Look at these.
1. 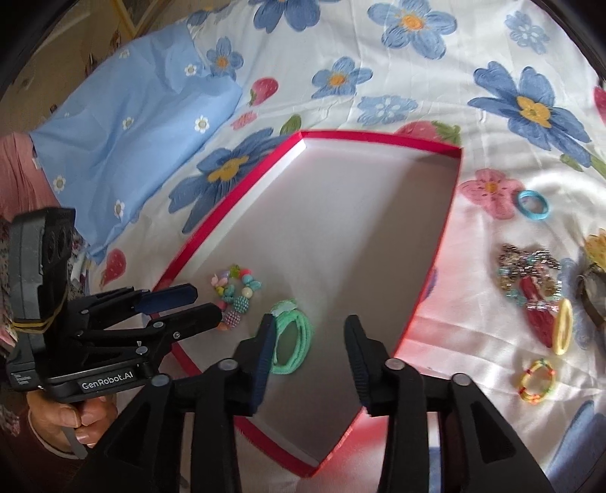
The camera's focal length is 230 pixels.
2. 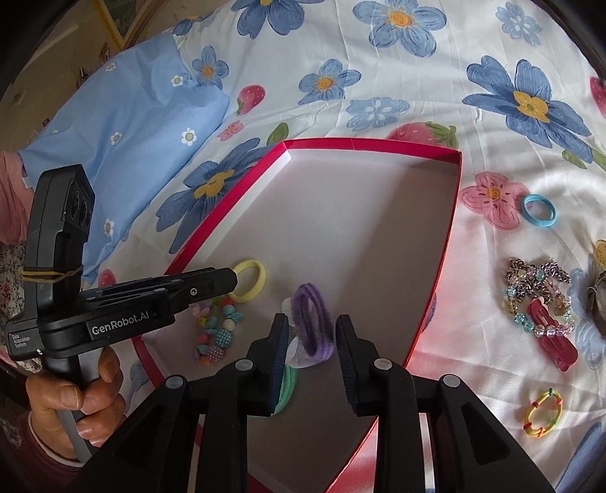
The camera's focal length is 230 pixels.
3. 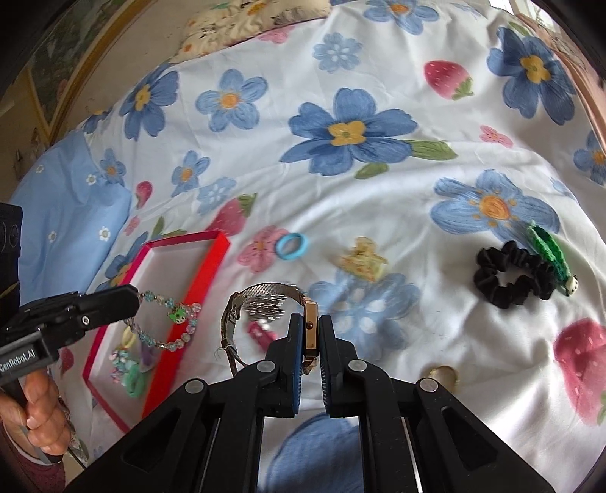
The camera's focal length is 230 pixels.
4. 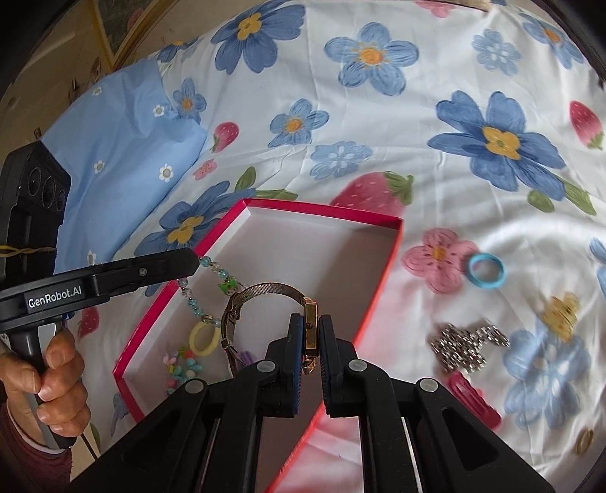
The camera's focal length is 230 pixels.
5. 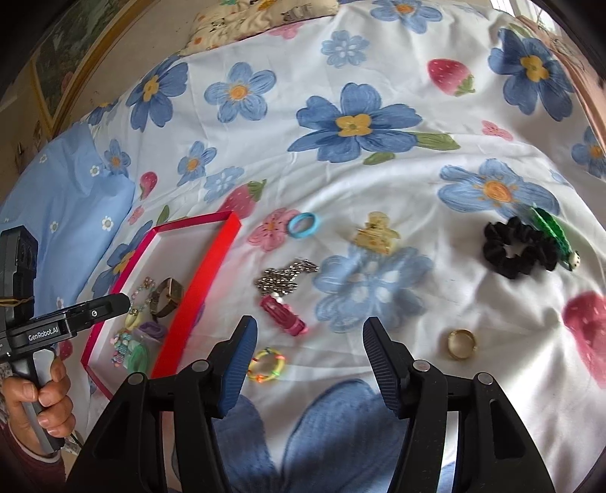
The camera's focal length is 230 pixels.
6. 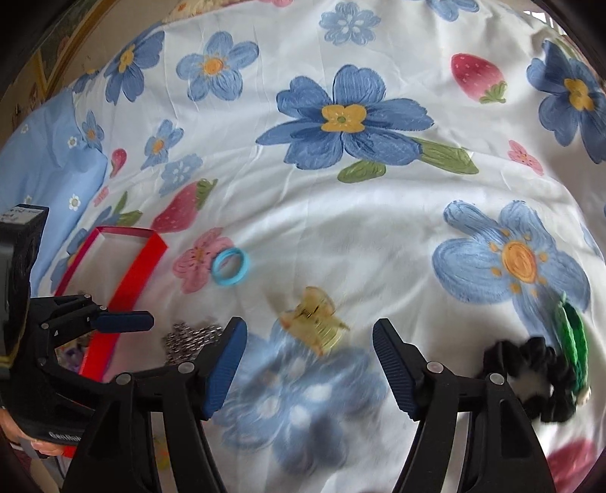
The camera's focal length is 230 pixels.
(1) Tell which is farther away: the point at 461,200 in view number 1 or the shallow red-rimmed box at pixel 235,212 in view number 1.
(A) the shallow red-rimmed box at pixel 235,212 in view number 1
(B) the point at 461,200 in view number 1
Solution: (A) the shallow red-rimmed box at pixel 235,212 in view number 1
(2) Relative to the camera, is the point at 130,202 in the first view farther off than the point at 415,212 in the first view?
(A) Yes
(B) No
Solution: (A) Yes
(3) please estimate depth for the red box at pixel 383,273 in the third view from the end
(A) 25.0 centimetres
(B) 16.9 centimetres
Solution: (B) 16.9 centimetres
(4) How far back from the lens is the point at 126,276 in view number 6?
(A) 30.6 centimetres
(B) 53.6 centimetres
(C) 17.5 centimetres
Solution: (C) 17.5 centimetres
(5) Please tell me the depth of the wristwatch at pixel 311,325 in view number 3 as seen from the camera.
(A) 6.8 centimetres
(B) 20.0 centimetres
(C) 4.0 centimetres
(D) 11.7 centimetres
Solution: (D) 11.7 centimetres
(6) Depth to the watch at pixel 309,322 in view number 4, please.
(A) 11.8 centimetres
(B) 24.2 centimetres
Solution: (A) 11.8 centimetres
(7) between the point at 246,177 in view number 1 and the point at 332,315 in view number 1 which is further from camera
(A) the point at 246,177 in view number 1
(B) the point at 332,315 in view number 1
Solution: (A) the point at 246,177 in view number 1
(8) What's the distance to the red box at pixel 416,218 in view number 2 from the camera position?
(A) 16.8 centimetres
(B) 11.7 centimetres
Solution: (A) 16.8 centimetres
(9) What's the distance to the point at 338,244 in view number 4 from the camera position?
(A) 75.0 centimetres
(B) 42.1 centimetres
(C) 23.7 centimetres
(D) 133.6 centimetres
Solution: (C) 23.7 centimetres
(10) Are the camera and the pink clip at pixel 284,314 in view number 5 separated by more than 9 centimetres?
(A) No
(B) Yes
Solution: (B) Yes
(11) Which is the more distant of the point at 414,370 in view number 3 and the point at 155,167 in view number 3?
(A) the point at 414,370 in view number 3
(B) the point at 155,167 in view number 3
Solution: (B) the point at 155,167 in view number 3
